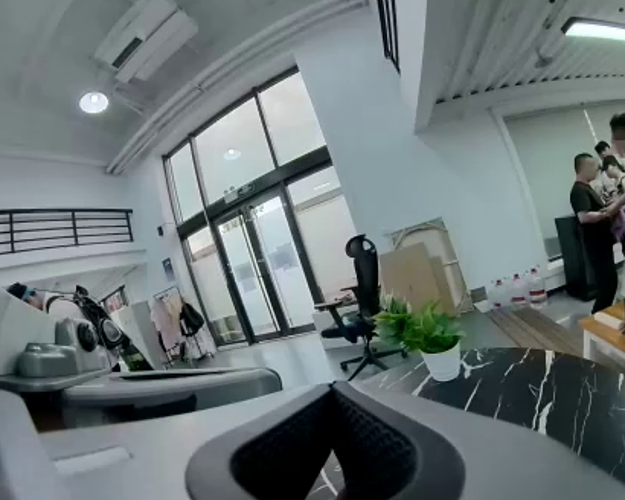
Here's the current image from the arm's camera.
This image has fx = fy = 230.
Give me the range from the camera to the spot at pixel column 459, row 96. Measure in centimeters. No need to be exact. 241 centimeters
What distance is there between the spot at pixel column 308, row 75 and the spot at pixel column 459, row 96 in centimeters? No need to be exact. 222 centimeters
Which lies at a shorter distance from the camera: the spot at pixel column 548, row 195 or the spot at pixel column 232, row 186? the spot at pixel column 548, row 195
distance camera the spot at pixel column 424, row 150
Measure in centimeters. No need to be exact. 269 centimeters
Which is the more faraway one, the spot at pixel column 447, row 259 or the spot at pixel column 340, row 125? the spot at pixel column 340, row 125
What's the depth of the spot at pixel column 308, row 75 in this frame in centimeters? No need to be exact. 319 centimeters
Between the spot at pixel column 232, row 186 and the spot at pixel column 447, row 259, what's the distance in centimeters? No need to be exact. 362 centimeters
